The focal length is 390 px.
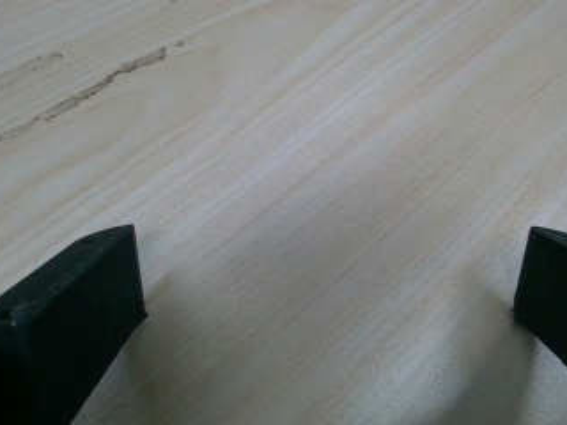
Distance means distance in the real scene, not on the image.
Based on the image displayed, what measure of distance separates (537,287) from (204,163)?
93 millimetres

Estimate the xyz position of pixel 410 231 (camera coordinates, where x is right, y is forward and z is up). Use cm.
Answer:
(3.6, 10.8, -0.5)

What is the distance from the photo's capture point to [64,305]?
0.06 metres

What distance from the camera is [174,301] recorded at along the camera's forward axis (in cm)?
10.1

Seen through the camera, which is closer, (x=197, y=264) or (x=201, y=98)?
(x=197, y=264)

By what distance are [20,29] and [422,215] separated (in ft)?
0.53

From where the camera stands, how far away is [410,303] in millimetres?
99

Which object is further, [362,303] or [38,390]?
[362,303]

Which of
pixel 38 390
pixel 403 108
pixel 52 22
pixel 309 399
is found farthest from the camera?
pixel 52 22

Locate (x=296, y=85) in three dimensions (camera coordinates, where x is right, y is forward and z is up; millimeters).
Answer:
(5, 133, 44)

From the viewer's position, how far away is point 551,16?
146mm

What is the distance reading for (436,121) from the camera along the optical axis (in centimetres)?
12.5

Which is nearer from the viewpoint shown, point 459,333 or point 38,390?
point 38,390

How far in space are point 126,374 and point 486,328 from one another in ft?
0.29

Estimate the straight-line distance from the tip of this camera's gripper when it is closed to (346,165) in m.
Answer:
0.02

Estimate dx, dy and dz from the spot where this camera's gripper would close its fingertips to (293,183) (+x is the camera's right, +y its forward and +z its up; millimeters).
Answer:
(-10, 2, 16)

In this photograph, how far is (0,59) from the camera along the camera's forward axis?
142 mm

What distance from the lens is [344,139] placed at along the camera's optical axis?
4.82 inches

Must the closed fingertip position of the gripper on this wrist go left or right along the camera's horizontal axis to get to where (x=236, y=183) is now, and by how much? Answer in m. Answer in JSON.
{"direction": "left", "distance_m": 0.027}

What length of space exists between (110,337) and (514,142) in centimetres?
12.5

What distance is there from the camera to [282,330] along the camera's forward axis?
97 millimetres

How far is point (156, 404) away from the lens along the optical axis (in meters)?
0.09

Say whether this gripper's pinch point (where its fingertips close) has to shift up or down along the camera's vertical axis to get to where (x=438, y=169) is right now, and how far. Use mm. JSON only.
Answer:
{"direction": "up", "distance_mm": 21}

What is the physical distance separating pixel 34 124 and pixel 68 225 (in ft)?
0.14

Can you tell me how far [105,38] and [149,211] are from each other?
0.259ft

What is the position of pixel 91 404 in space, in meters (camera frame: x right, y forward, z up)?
(-0.045, 0.090, -0.045)

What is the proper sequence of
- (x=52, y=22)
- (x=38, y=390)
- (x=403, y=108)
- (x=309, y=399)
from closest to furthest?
(x=38, y=390)
(x=309, y=399)
(x=403, y=108)
(x=52, y=22)
